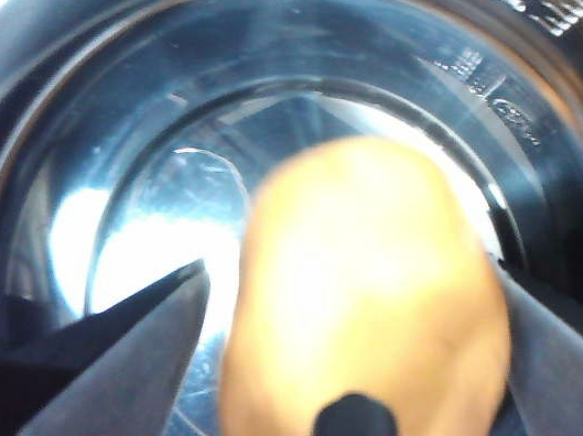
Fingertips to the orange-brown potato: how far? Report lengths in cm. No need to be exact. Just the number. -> 5
